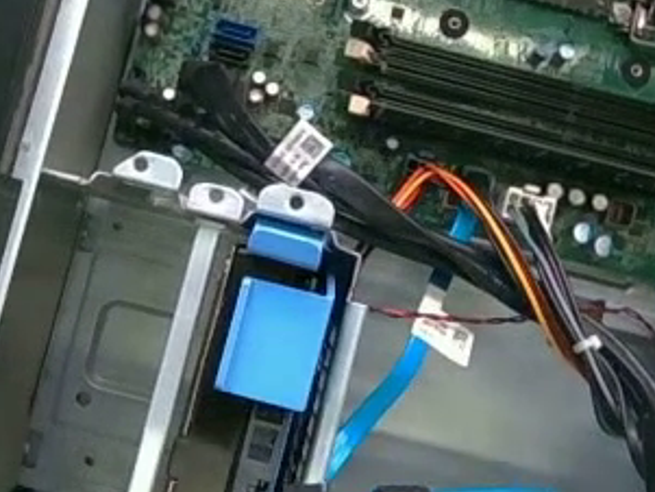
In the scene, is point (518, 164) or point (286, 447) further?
point (518, 164)

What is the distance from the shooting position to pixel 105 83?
0.314m

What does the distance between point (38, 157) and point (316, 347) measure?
0.243ft

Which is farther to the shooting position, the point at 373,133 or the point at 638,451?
the point at 373,133

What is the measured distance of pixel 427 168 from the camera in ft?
1.012

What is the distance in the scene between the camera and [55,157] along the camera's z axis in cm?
19.4

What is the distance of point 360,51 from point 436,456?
0.164 m

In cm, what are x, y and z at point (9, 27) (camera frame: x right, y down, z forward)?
(-6.6, -4.6, 17.5)

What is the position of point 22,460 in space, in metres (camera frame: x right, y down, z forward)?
(-0.121, 0.085, 0.343)

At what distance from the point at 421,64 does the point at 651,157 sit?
9.5cm

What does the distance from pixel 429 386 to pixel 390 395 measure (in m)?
0.075

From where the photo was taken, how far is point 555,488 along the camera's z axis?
35.9 cm

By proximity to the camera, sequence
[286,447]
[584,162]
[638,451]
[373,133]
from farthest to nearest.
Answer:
[373,133], [584,162], [638,451], [286,447]

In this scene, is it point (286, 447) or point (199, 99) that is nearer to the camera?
point (286, 447)

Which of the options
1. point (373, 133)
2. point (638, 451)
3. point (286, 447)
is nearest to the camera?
point (286, 447)

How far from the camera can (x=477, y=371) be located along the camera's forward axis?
1.172 ft

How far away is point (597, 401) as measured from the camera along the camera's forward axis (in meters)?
0.289

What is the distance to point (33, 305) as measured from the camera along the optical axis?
11.77 inches

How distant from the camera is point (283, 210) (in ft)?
0.633

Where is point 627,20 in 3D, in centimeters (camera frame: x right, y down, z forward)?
(11.9, -9.0, 34.2)

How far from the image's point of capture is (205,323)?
8.00 inches

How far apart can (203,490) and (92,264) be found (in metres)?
0.167

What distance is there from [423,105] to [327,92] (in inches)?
1.50
